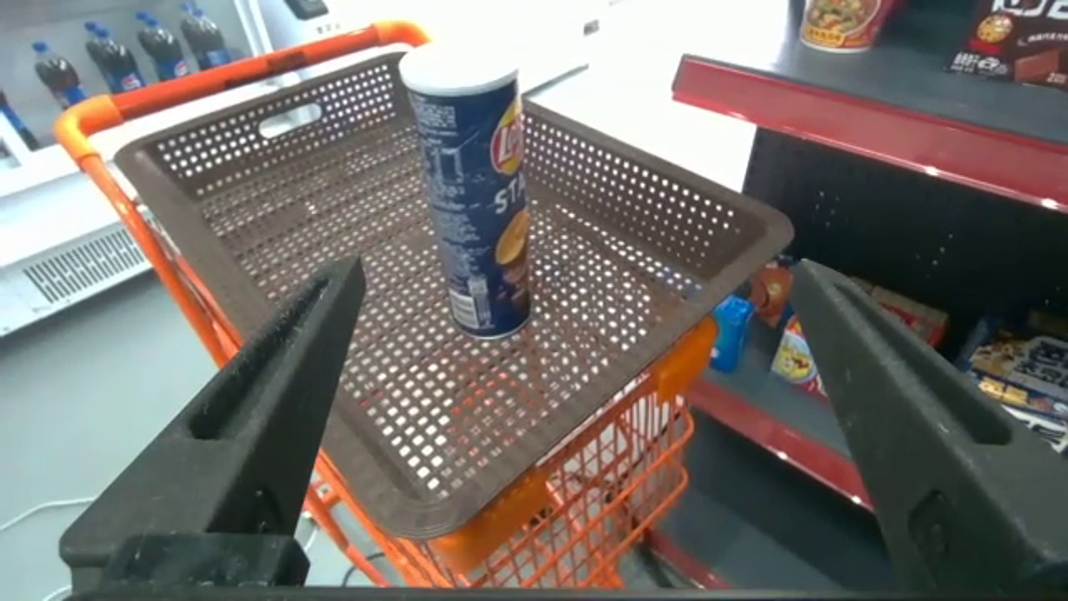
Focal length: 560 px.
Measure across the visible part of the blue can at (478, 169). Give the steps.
True size ≈ 21.7 cm
Endpoints: (452, 45), (513, 331)
Size in the image = √((513 - 452)² + (331 - 45)²) = 292 px
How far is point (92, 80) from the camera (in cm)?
146.3
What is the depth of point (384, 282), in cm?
50.8
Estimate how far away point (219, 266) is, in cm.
41.8
